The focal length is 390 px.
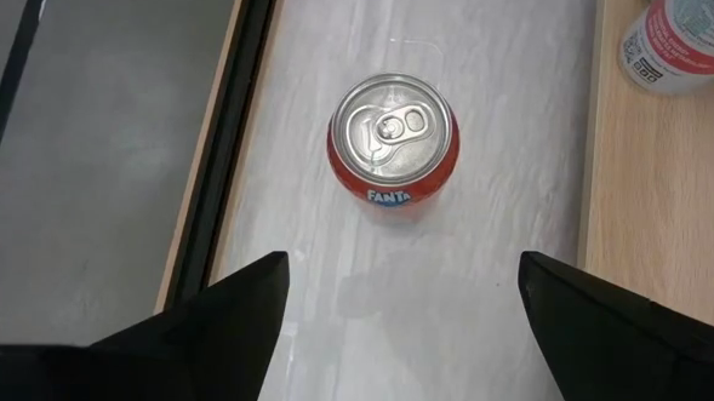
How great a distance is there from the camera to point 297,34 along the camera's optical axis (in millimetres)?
328

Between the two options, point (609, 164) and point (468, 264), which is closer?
point (609, 164)

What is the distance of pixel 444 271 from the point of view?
0.28 meters

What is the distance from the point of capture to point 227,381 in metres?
0.07

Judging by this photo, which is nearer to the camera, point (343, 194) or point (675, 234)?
point (675, 234)

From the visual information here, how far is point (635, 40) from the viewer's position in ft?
0.75

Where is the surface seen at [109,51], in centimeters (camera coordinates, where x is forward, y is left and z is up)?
(78.5, 49.4, 29.8)

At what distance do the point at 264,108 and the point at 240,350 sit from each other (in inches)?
10.60

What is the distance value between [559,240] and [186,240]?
271 millimetres

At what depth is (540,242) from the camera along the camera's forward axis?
27.6cm

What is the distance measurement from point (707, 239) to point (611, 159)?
7.0cm

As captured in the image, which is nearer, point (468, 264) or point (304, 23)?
point (468, 264)

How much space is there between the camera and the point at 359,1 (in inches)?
12.87

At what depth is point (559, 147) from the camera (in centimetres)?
28.7

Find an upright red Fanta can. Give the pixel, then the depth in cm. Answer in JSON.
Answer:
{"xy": [392, 141], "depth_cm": 17.5}

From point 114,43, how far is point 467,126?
79.4cm

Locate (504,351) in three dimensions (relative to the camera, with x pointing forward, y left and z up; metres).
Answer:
(0.266, -0.102, -0.104)

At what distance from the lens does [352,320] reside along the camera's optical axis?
282mm
